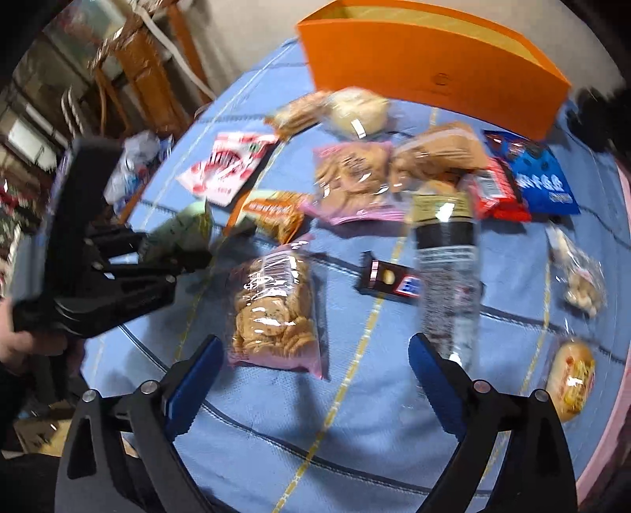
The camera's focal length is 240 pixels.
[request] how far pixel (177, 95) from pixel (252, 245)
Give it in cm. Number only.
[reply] 95.7
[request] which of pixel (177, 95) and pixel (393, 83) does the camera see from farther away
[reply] pixel (177, 95)
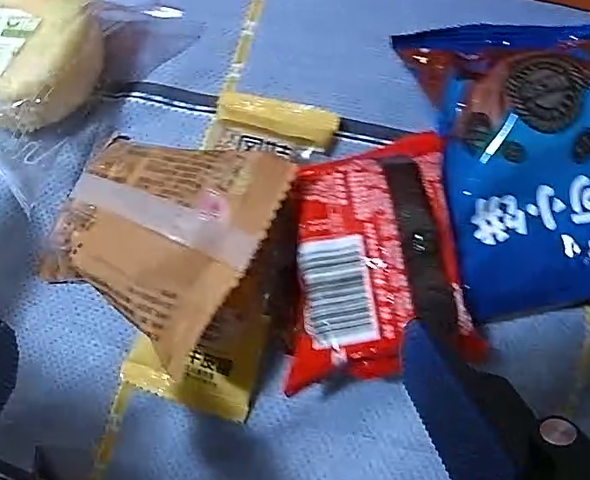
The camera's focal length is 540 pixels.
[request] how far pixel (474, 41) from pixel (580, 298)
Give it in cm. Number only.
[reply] 9.8
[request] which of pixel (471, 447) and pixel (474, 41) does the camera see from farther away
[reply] pixel (474, 41)
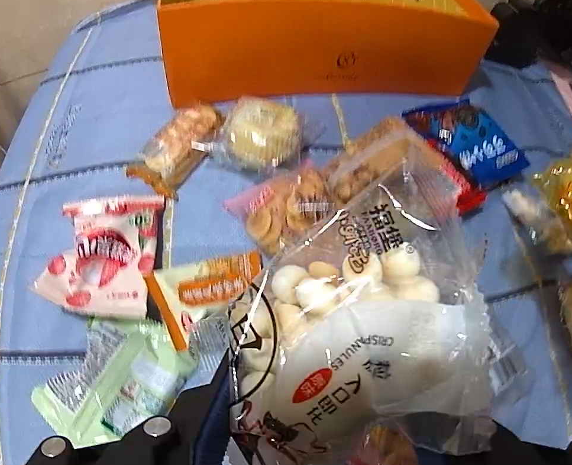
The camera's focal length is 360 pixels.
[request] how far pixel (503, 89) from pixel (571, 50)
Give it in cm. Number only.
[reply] 19.1
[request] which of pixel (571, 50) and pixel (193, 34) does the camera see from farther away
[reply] pixel (571, 50)
